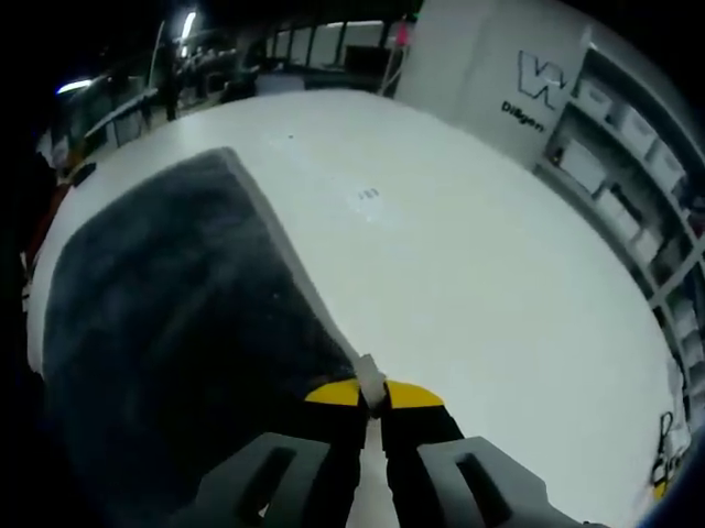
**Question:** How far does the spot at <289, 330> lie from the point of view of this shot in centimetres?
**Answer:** 13.2 cm.

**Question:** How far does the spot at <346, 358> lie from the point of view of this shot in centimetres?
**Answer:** 13.1 cm.

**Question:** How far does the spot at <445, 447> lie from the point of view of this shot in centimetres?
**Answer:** 5.3 cm.

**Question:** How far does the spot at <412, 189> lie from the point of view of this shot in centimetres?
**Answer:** 26.5 cm.

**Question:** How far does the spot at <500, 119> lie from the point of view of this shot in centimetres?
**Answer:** 154.7 cm.

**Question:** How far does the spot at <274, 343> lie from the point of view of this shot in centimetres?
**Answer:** 12.6 cm.

